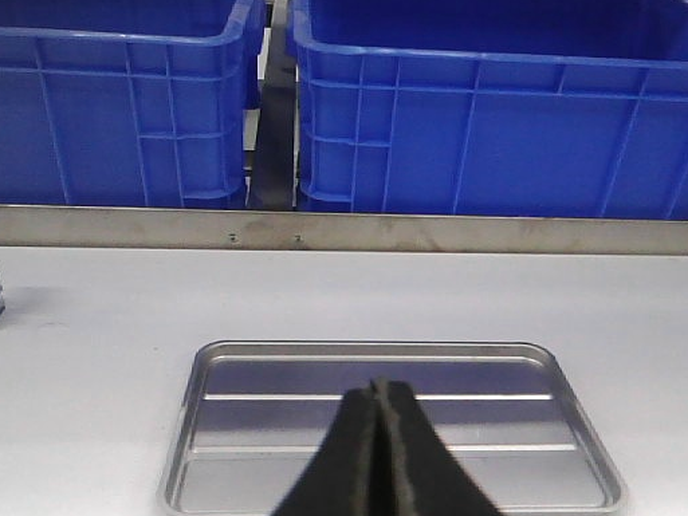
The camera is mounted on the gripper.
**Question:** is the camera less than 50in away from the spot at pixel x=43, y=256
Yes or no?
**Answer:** yes

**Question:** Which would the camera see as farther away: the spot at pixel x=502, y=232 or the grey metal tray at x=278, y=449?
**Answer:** the spot at pixel x=502, y=232

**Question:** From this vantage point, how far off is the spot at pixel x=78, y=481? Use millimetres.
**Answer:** 344mm

